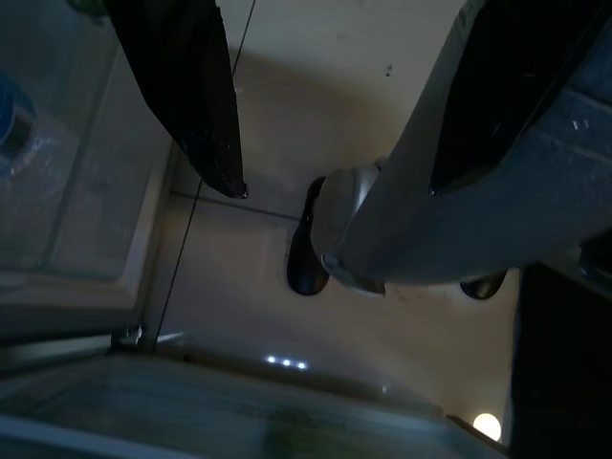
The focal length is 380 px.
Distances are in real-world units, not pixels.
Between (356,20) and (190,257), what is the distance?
19.23 inches

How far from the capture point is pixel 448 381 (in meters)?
0.59

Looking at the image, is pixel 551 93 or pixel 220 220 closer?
pixel 551 93

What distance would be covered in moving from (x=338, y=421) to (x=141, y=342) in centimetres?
30.9

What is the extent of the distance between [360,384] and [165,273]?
344 mm

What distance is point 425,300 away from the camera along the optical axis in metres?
0.61

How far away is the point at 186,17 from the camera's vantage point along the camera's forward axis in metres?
0.07

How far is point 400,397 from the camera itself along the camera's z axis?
57.8 centimetres

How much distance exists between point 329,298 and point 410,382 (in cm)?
18.0

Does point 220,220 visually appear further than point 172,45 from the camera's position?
Yes

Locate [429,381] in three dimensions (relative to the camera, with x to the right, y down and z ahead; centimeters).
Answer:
(19.0, 22.2, 58.7)

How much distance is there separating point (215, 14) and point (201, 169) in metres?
0.03

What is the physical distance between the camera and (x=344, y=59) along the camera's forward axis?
2.091 feet

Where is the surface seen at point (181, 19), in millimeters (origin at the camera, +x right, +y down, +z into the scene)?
(-24, -41, 70)

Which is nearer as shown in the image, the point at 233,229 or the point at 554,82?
the point at 554,82

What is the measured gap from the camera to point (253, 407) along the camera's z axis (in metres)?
0.44

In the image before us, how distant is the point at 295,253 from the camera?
0.59m

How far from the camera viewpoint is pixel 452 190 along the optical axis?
101 millimetres

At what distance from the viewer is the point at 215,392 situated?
0.46 metres

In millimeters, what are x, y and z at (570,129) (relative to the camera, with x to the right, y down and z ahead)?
(67, -28, 96)

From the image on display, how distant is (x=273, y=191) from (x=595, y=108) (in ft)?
1.78
